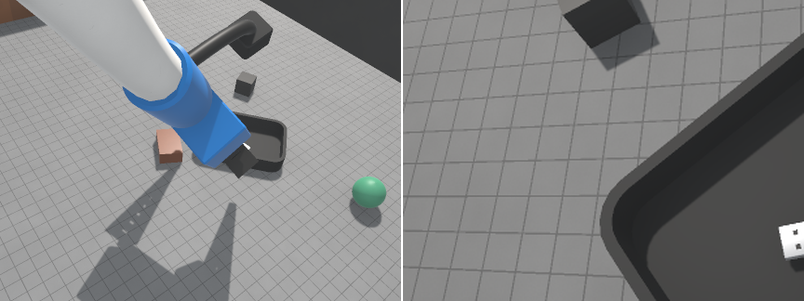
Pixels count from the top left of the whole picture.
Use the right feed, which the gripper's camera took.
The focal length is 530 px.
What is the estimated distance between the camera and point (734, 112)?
204 mm

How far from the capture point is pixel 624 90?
25.1cm

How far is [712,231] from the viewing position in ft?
0.671

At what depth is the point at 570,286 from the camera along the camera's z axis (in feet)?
0.742

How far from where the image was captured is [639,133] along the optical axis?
0.784 feet
